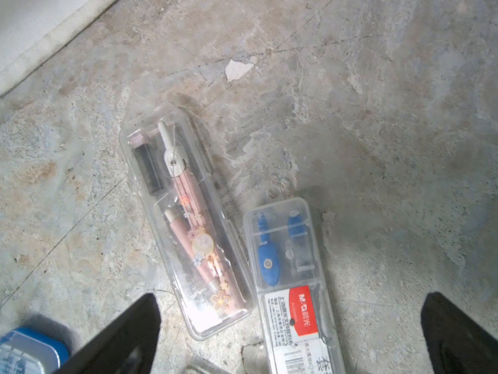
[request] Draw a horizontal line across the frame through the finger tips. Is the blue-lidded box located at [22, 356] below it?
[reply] Yes.
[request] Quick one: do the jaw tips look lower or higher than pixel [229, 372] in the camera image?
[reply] Higher.
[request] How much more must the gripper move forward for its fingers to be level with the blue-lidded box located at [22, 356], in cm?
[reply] About 3.4 centimeters.
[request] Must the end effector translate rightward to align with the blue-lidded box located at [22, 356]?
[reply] no
